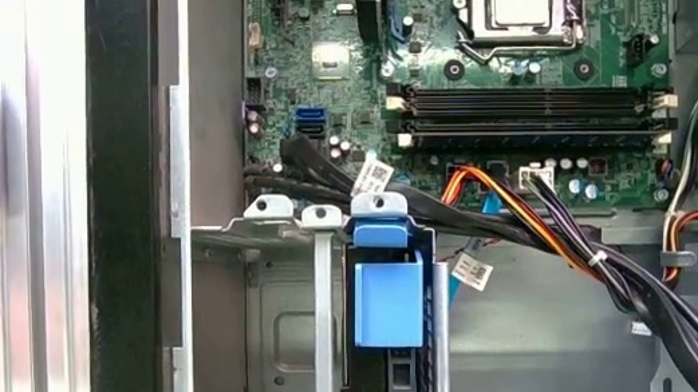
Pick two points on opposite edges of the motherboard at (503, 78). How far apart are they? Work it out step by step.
True span ≈ 24.3 cm
Endpoints: (247, 78), (670, 78)
Span in the image = 670 − 247 = 423 px
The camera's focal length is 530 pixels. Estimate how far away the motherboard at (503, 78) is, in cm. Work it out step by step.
Distance from the camera = focal length × true span ÷ span in the image = 530 × 24.3 ÷ 423 = 30.4 cm
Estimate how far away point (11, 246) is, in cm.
32.3
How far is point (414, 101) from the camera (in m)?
0.296
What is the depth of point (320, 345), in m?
0.168
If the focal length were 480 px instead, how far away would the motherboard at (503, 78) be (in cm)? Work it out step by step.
Distance from the camera = focal length × true span ÷ span in the image = 480 × 24.3 ÷ 423 = 27.6 cm
